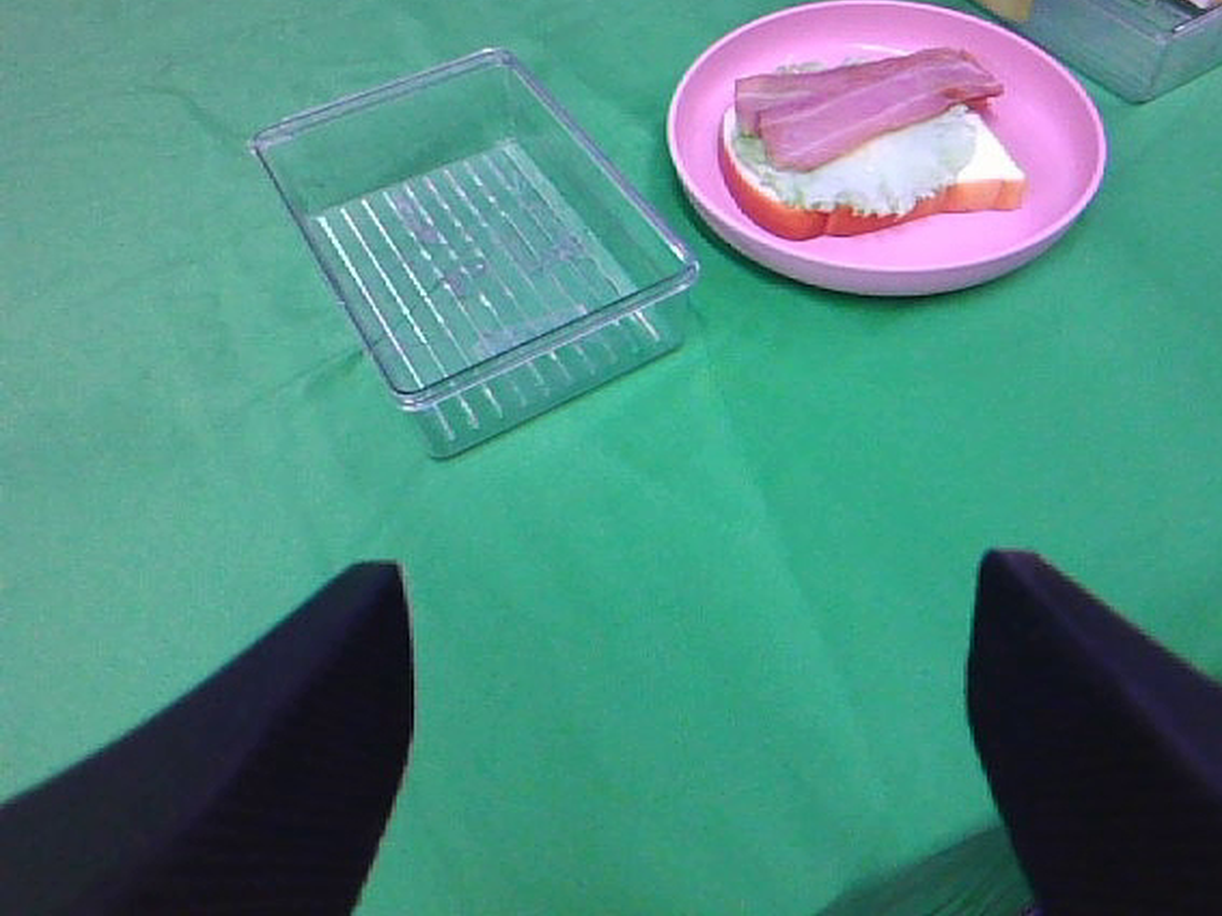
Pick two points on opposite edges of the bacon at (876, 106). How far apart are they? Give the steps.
Real size: about 13.3 cm
Opposite edges: (742, 128), (1000, 87)
Size in the image = sqrt((1000 - 742)^2 + (128 - 87)^2) = 261 px
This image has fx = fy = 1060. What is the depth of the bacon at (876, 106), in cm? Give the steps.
Depth = focal length * real size / size in the image = 1060 * 13.3 / 261 = 54.0 cm
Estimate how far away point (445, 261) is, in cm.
50.9
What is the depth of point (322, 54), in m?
0.625
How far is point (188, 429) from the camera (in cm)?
44.9
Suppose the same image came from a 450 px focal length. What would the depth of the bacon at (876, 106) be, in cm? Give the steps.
Depth = focal length * real size / size in the image = 450 * 13.3 / 261 = 22.9 cm
